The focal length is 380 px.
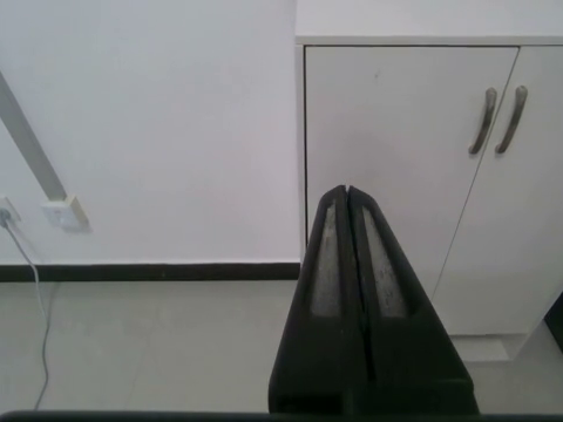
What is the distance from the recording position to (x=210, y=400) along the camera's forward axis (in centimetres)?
78.6

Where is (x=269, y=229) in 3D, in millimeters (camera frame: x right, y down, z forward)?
(-26, 41, 878)

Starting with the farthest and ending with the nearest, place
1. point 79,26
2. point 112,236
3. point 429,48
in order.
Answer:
1. point 112,236
2. point 79,26
3. point 429,48

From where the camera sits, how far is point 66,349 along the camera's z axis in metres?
0.889

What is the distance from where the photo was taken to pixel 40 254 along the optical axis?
37.64 inches

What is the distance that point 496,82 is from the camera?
0.385 metres

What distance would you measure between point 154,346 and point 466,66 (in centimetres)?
82.1

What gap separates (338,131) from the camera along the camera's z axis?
42.3cm

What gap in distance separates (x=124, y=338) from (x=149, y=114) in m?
0.513

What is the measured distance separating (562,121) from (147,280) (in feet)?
3.021

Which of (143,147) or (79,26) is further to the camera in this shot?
(143,147)

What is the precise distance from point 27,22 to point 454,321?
2.823 ft

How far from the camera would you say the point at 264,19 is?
1.939ft

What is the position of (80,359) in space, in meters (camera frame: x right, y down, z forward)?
(-0.435, 0.324, 0.870)

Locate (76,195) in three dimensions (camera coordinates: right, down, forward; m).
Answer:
(-0.419, -0.032, 0.830)

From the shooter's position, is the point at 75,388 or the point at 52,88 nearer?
the point at 52,88

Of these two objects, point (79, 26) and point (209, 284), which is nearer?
point (79, 26)

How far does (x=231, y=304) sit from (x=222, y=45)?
583mm

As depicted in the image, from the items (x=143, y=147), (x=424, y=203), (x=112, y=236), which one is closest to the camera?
(x=424, y=203)

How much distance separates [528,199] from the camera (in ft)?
1.596

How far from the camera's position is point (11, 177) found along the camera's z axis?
81.0 cm

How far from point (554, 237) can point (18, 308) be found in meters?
1.135

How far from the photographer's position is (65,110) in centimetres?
70.4
